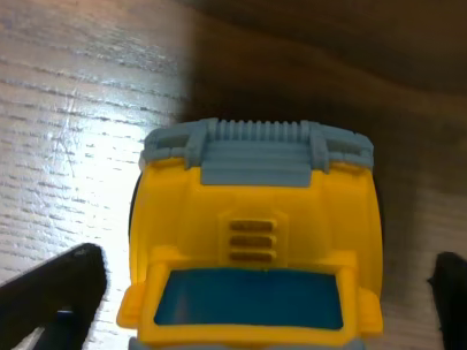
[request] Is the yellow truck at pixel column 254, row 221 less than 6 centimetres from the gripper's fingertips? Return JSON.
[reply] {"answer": true}
